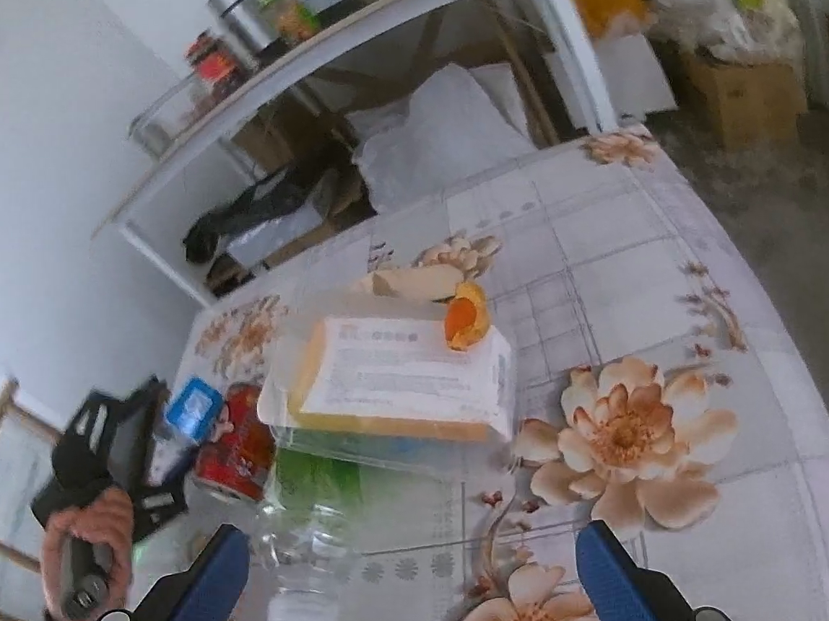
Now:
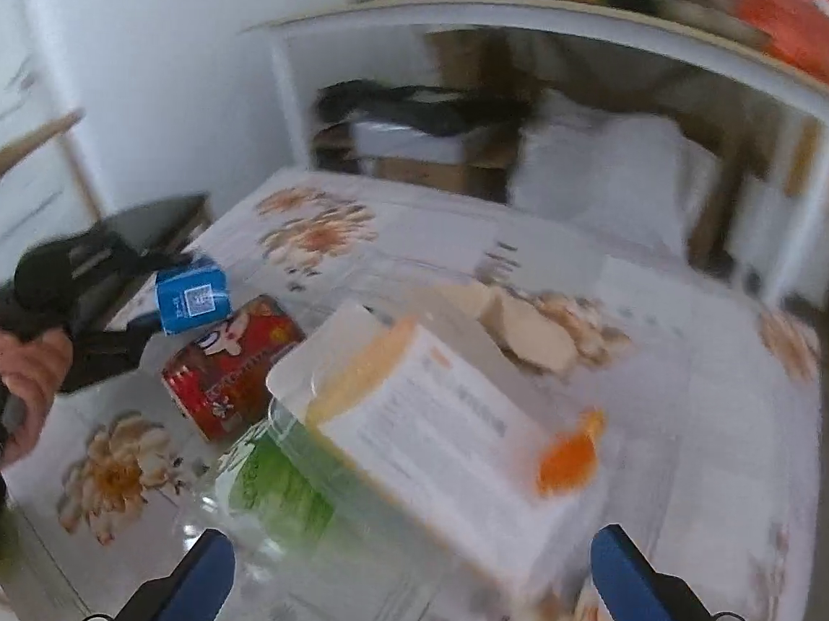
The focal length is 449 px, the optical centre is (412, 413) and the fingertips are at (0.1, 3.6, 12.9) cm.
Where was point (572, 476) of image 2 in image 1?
[468, 325]
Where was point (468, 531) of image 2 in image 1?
[430, 407]
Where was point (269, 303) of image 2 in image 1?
[236, 386]
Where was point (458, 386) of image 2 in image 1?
[371, 333]
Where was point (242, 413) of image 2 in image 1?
[262, 465]
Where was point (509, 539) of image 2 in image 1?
[464, 396]
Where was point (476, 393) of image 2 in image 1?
[385, 330]
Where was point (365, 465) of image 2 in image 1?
[338, 413]
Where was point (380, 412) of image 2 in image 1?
[331, 379]
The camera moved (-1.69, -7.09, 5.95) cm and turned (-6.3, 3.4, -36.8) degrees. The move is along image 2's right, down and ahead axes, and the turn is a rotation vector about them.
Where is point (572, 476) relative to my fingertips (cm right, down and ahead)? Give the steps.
Match in image 1: (468, 325)
Lens distortion: small
Corrected for the turn = (468, 325) rotated by (6.3, -3.4, 36.8) degrees = (501, 321)
Shift in y = 321 - 476 = -155 px
Pixels from centre = 321 - 413 = -92 px
Depth = (focal length × move down - pixels from centre × move ahead) / shift = (449 × (-7.09) - (-92) × 5.95) / (-155) = (-3183.41 - (-547.4)) / (-155) = -2636.01 / (-155) = 17.0 cm
Right of the camera ≈ 6.4 cm
Down from the camera ≈ 2.5 cm
From the fingertips = (right, down, depth) - fingertips = (6.4, 2.5, 17.0) - (0.1, 3.6, 12.9) = (6.3, -1.1, 4.1) cm
Would the fingertips close on that exact spot? no
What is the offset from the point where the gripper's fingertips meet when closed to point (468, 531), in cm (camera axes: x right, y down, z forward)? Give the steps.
Match in image 1: (430, 407)
Lens distortion: small
Corrected for the turn = (430, 407) rotated by (6.3, -3.4, 36.8) degrees = (421, 365)
Shift in y = 365 - 531 = -166 px
Pixels from centre = 365 - 413 = -48 px
Depth = (focal length × move down - pixels from centre × move ahead) / shift = (449 × (-7.09) - (-48) × 5.95) / (-166) = (-3183.41 - (-285.6)) / (-166) = -2897.81 / (-166) = 17.5 cm
Right of the camera = (x - centre x) × depth / focal length = (468 - 412) × 17.5 / 449 = 2.2 cm
Down from the camera = (y - centre y) × depth / focal length = (531 - 413) × 17.5 / 449 = 4.6 cm
From the fingertips = (right, down, depth) - fingertips = (2.2, 4.6, 17.5) - (0.1, 3.6, 12.9) = (2.1, 1.0, 4.6) cm
Would the fingertips close on that exact spot? no
